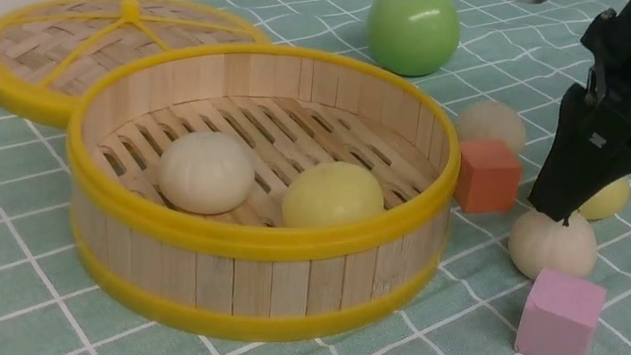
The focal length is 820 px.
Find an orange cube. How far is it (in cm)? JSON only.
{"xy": [492, 166], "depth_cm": 52.6}
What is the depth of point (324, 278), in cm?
39.6
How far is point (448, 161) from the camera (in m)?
0.466
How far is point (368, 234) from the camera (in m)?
0.399
